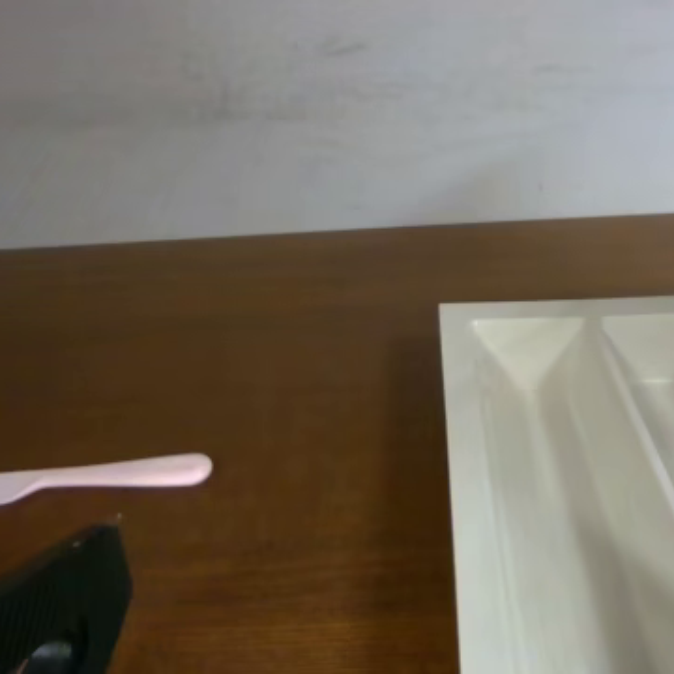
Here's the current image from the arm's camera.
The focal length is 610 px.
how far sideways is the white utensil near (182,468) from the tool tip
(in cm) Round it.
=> 13 cm to the left to line up with the white utensil near (182,468).
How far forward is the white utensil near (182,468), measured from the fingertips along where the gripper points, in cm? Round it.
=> 20 cm in the pointing direction.
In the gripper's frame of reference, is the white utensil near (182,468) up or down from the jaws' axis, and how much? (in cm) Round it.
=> In the gripper frame, the vertical correction needed to align with the white utensil near (182,468) is 14 cm down.
